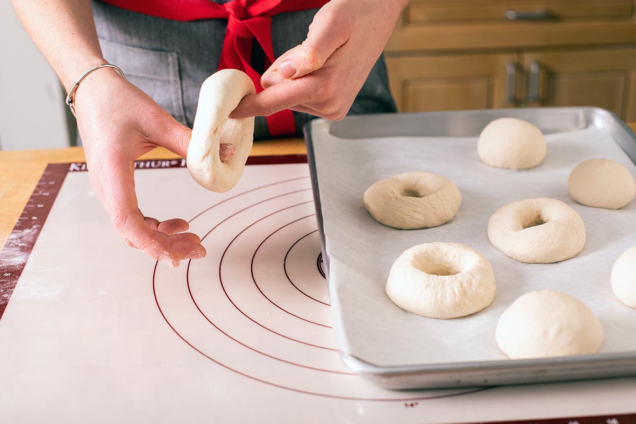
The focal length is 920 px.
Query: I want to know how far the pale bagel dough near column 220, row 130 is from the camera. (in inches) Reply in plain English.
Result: The pale bagel dough near column 220, row 130 appears at a camera distance of 29.9 inches.
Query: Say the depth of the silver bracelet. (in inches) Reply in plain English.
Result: The camera sees the silver bracelet at a depth of 31.4 inches.
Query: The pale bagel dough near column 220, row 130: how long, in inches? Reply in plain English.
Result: In the real world, the longest dimension of the pale bagel dough near column 220, row 130 is about 3.9 inches.
